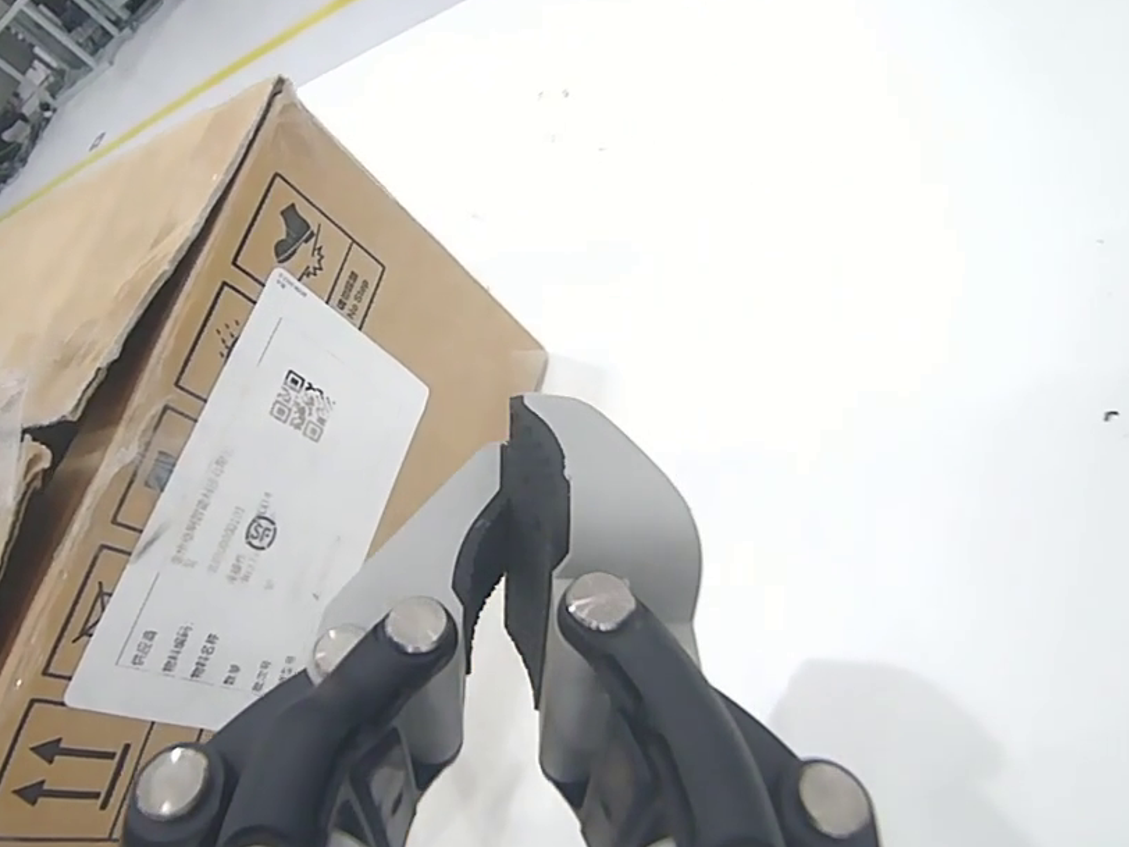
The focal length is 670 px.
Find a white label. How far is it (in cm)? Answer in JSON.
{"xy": [273, 502], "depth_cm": 19.8}
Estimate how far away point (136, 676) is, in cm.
17.1
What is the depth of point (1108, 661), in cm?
16.3
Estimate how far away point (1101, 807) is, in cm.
15.2
